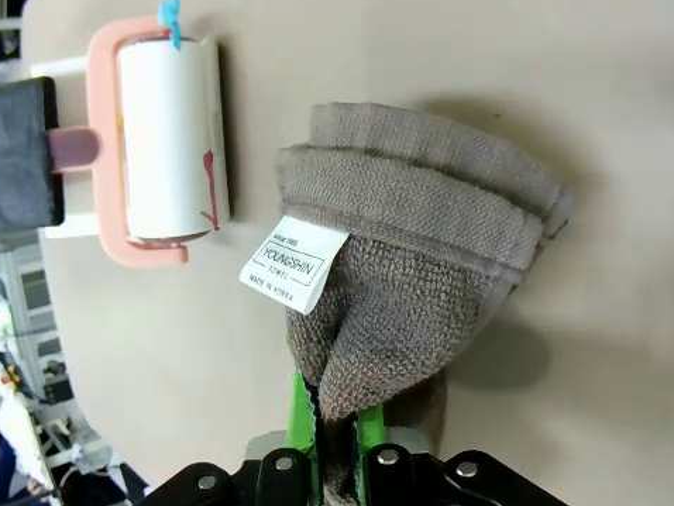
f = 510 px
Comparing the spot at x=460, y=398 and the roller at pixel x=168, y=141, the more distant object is the roller at pixel x=168, y=141.
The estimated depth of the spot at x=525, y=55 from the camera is 162 mm.
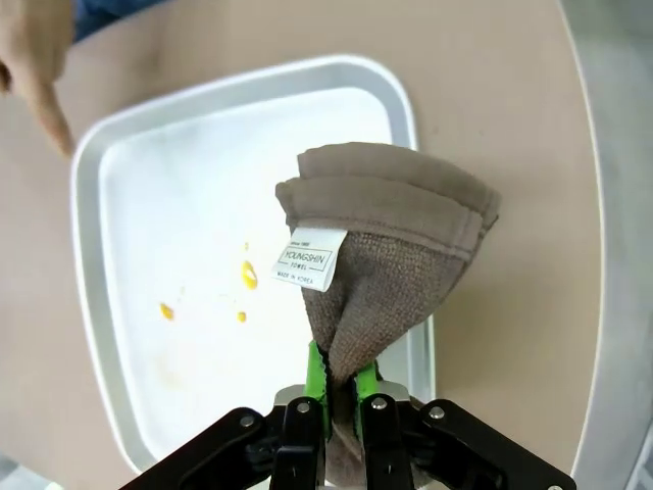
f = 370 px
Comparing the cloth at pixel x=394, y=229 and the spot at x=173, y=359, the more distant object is the spot at x=173, y=359.
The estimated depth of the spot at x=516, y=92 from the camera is 232 mm.
